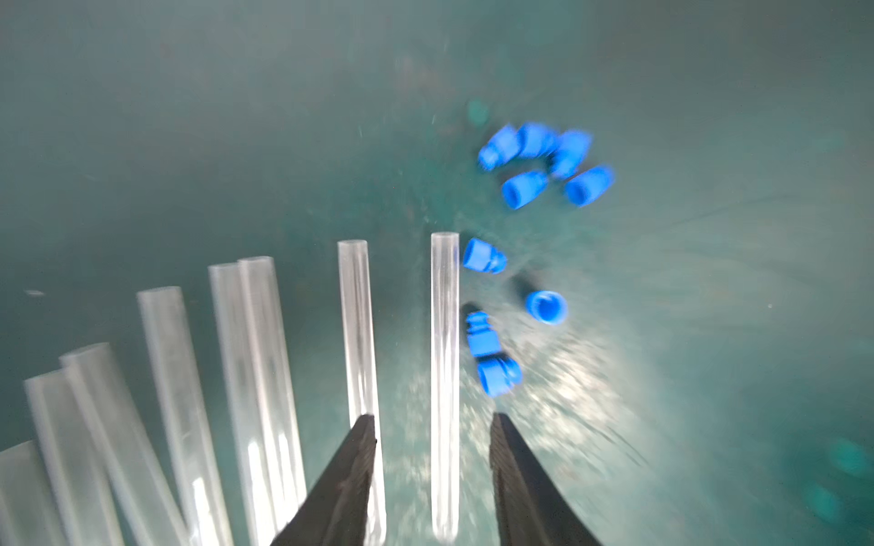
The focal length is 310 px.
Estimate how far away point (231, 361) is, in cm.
16.6
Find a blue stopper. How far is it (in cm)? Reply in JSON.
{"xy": [526, 184], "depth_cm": 16.2}
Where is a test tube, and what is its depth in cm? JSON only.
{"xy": [350, 249], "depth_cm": 17.0}
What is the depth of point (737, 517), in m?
0.169
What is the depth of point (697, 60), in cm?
18.2
